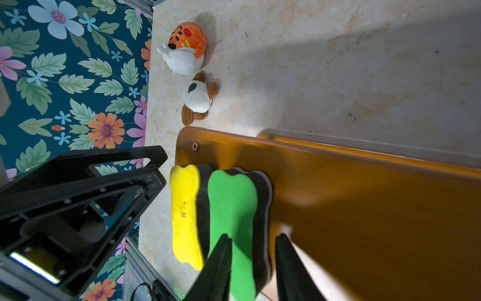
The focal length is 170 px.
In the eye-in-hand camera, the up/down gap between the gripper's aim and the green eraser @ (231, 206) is 1.3 cm up.
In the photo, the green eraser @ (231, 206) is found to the left of the gripper.
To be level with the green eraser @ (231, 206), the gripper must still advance 1.3 cm.
